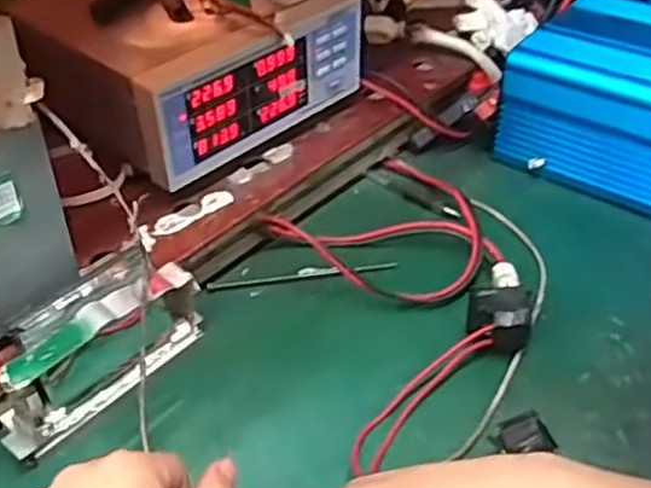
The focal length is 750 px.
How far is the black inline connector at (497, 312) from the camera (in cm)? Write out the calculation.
Endpoints: (501, 287), (501, 354)
Actual size ≈ 4.7 cm
Apparent size = 354 − 287 = 67 px
Depth = focal length × actual size ÷ apparent size = 750 × 4.7 ÷ 67 = 52.6 cm
